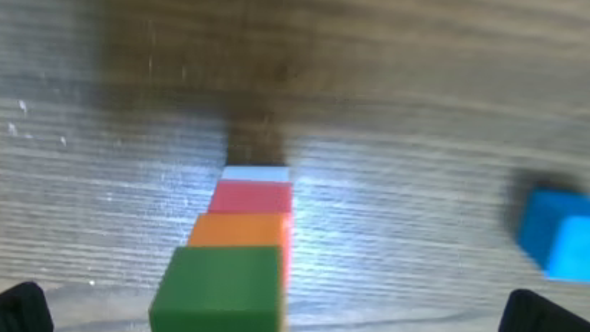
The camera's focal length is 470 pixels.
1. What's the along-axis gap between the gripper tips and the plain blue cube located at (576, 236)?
Roughly 6.7 cm
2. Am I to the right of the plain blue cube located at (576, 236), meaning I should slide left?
No
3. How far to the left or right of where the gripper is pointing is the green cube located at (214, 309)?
1.1 cm left
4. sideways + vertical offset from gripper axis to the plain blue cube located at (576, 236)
10.9 cm right, then 2.8 cm down
